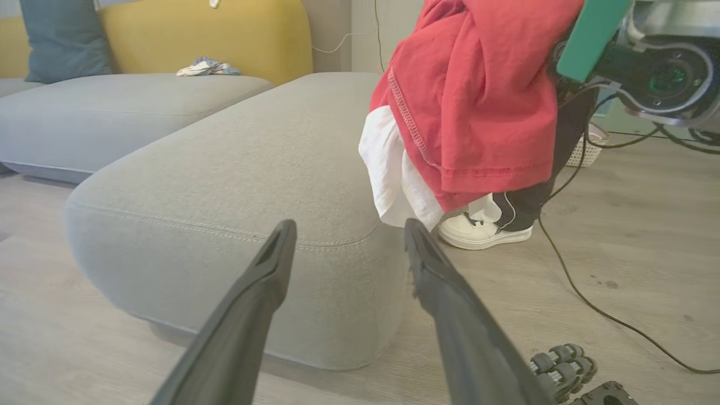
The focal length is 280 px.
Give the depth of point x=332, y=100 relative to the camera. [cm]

72.8 cm.

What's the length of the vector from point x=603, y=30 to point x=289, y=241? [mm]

195 mm.

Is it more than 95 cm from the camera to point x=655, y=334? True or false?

False.

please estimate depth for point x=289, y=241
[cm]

10.0 cm.

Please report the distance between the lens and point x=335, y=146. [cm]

47.7 cm.

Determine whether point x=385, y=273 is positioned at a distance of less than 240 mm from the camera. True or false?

False.

